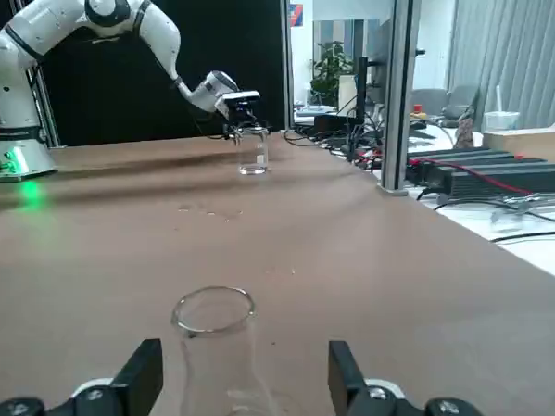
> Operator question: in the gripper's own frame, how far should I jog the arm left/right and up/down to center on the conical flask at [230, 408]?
The gripper should go 0.8 in to the left and 4.0 in down.
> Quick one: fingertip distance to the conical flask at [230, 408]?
About 5.9 in straight-line.
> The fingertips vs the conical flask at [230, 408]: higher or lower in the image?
The fingertips are higher in the image.
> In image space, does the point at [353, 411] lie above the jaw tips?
No.
